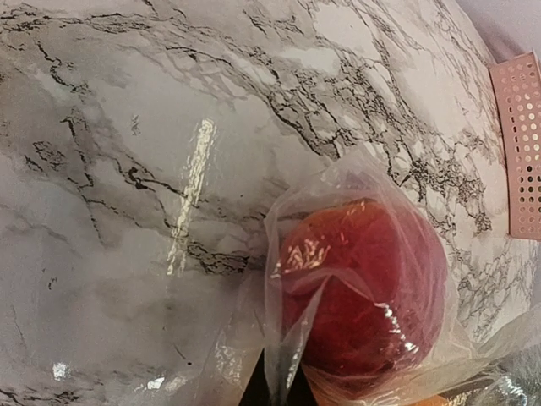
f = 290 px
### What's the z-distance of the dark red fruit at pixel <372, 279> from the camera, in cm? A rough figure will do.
~9 cm

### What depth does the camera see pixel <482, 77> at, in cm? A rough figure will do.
~30 cm

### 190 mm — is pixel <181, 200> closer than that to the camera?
yes

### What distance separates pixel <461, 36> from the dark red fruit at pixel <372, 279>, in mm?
~366 mm

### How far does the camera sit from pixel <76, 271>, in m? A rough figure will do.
~0.08 m

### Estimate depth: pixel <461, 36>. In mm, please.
~269 mm

